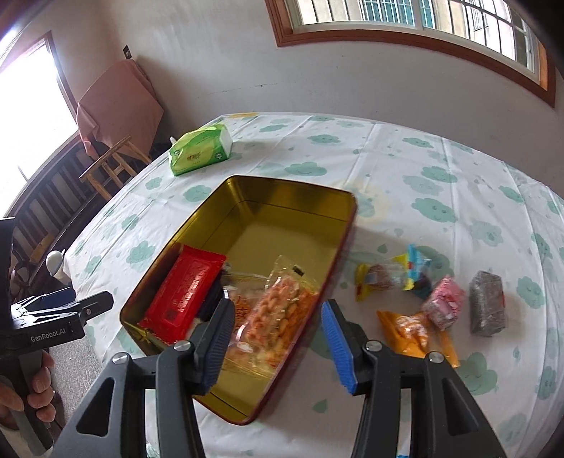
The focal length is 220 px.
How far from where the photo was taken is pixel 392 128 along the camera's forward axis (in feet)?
1.405

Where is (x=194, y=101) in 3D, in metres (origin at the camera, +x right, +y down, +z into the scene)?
(-0.744, -1.129, 1.577)

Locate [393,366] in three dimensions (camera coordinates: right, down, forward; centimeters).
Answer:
(4.0, 4.7, 5.9)

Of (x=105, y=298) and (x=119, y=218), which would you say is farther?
(x=119, y=218)

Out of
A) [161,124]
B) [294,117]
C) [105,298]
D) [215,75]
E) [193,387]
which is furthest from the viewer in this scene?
[161,124]

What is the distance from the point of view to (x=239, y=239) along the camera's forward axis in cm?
27.8

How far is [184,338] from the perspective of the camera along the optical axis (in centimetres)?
17.8

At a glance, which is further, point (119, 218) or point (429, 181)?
point (119, 218)

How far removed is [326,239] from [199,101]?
1.871 meters

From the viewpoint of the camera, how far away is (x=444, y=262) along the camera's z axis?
19.8cm

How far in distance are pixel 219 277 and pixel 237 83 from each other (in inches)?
60.09

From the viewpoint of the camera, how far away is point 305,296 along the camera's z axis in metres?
0.187

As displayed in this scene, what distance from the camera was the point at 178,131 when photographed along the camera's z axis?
198.2 centimetres

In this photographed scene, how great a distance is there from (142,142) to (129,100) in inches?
19.45

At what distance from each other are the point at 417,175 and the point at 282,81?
3.833ft

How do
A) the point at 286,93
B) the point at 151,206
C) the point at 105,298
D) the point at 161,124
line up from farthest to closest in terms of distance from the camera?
the point at 161,124 > the point at 286,93 > the point at 151,206 > the point at 105,298

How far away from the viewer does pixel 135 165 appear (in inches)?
66.71

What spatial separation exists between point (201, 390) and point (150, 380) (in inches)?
0.83

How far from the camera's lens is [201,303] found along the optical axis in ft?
0.671

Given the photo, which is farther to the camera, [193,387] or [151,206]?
[151,206]

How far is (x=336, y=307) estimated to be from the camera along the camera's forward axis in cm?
10.6

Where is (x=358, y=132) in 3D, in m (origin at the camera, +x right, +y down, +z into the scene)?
(0.166, -0.212, 0.428)

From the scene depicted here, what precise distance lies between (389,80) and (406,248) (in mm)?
1029
